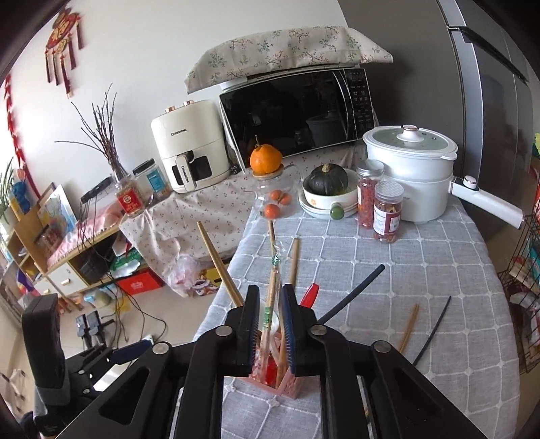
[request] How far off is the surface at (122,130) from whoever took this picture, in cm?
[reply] 66.3 cm
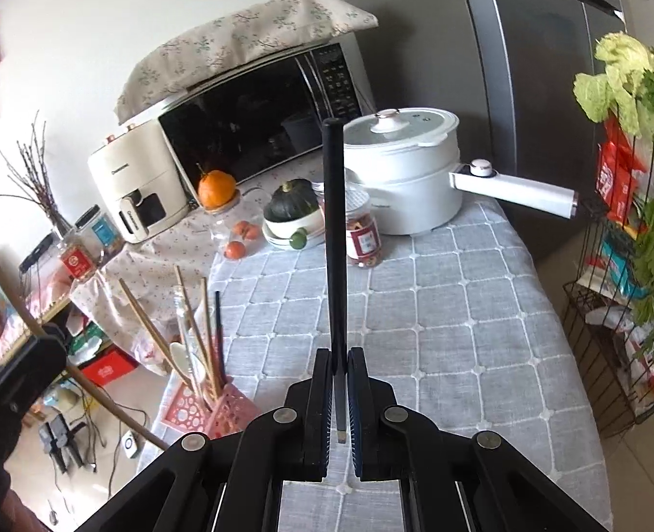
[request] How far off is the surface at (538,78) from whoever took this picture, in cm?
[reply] 39.7 cm
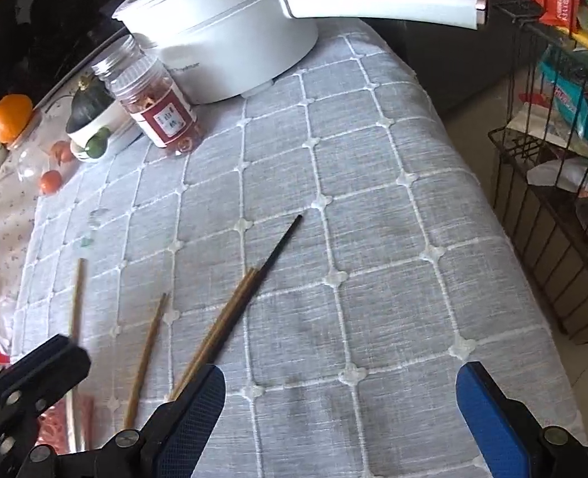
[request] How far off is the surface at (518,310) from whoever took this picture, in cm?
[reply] 18.0 cm
